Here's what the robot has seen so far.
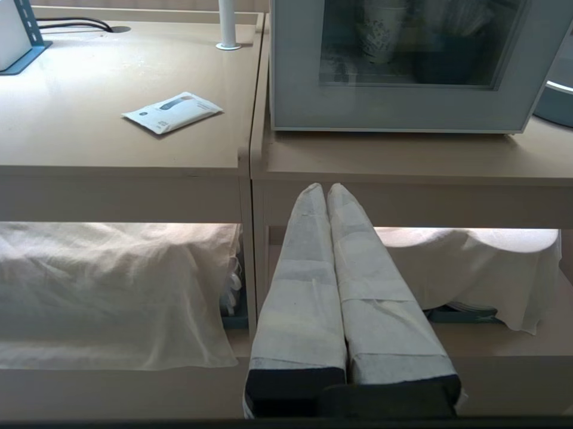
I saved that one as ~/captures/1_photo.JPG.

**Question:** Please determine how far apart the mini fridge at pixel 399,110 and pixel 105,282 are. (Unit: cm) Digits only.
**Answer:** 66.0

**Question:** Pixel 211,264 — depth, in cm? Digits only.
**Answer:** 81.7

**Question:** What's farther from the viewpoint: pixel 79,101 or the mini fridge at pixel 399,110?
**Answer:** pixel 79,101

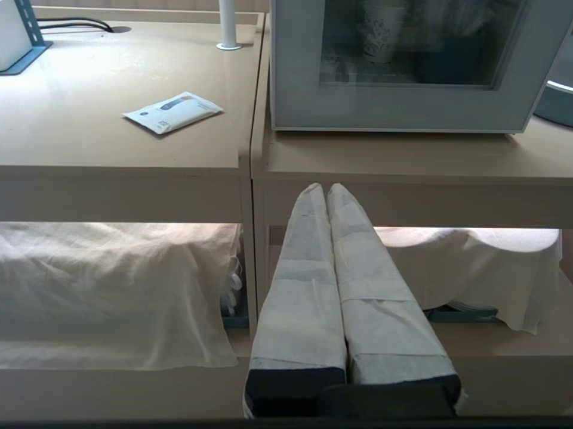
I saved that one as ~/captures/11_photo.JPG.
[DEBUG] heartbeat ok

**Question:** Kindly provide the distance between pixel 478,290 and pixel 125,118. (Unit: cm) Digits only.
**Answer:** 77.5

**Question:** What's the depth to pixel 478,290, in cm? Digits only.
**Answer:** 84.1

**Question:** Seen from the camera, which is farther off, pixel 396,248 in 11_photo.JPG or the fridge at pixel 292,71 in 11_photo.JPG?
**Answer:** pixel 396,248 in 11_photo.JPG

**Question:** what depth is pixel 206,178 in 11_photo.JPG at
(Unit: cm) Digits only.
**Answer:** 52.1

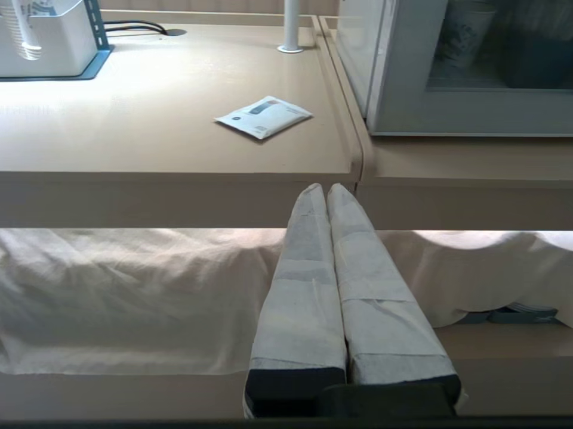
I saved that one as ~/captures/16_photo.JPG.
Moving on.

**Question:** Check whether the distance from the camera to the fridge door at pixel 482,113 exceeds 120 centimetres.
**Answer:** no

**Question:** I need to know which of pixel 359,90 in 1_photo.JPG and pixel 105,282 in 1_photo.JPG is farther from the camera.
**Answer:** pixel 105,282 in 1_photo.JPG

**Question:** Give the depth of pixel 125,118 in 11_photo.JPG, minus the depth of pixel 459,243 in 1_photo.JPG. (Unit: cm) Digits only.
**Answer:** -18.9

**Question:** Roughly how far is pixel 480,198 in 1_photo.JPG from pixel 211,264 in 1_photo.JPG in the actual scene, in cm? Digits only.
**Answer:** 52.6

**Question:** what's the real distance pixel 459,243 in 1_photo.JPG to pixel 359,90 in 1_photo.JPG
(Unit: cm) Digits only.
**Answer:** 43.1

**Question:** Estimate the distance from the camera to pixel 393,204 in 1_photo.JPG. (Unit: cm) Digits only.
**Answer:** 55.7

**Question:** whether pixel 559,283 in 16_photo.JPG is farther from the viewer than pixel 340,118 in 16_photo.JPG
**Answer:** yes

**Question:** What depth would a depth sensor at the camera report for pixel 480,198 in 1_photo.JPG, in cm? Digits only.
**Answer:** 54.9

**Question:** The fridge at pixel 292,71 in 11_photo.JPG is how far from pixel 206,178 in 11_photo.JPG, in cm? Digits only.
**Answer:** 18.1

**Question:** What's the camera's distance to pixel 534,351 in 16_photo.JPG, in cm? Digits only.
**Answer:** 87.6

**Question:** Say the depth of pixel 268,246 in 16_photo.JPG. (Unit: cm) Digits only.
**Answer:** 79.8

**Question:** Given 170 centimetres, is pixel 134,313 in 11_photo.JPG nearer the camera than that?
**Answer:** yes

